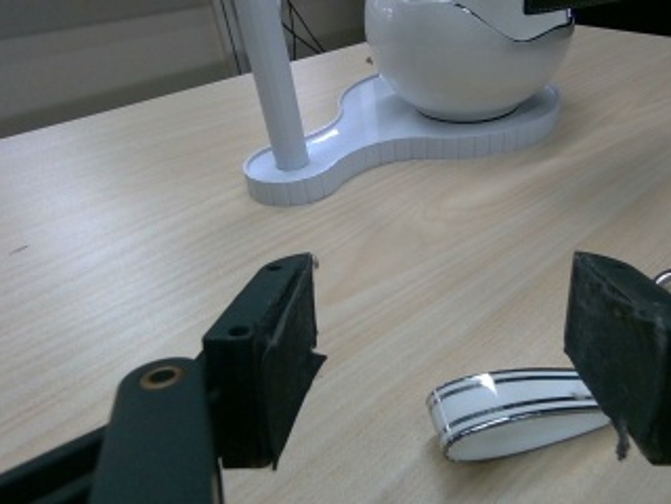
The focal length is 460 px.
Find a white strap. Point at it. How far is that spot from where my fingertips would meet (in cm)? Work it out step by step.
Where the fingertips would meet: pixel (448, 278), depth ~ 11.2 cm
White strap: pixel (518, 410), depth ~ 12.2 cm
Forward = object depth - fingertip depth = 12.2 - 11.2 = 1.0 cm
Right of the fingertips ~ 2.0 cm
Down from the fingertips ~ 3.6 cm
Distance = sqrt(forward**2 + right**2 + down**2) = sqrt(1.0**2 + 2.0**2 + 3.6**2) = 4.2 cm
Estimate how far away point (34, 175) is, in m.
0.308
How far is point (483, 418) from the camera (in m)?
0.120
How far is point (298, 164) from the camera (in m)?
0.264
